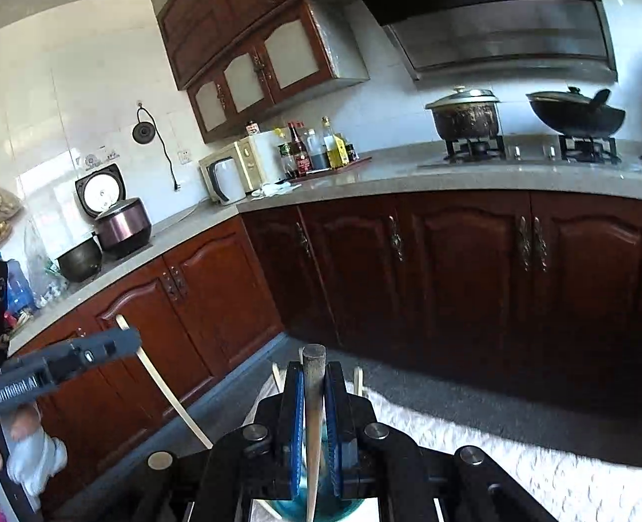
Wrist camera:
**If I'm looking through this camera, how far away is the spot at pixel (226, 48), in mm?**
1246

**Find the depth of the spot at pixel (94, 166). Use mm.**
1268

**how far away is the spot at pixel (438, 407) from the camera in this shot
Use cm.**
96.4

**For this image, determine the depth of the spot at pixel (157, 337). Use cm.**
109.9

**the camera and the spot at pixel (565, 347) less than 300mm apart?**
No.

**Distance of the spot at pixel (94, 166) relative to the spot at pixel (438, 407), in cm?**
197.4

